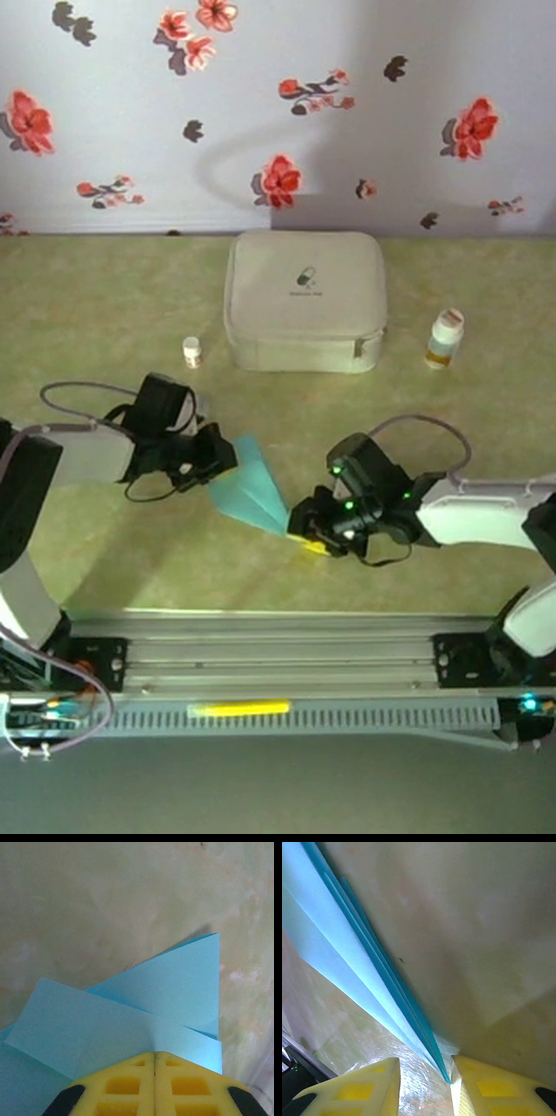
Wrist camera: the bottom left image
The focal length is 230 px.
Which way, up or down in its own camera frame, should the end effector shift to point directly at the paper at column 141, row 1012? Up.
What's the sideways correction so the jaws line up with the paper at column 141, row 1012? Left 0.5 centimetres.
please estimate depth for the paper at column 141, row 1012 About 7.8 centimetres.
